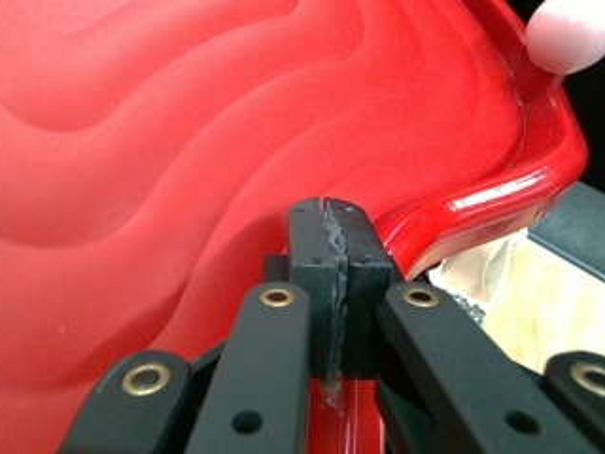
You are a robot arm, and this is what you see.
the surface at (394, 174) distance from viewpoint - 0.151m
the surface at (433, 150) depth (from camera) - 0.161m
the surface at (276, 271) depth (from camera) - 0.093m
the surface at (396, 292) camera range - 0.076m
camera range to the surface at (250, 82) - 0.150m
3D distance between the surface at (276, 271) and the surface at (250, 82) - 0.087m
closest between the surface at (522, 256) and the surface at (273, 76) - the surface at (273, 76)
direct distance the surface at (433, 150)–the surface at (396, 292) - 0.101m
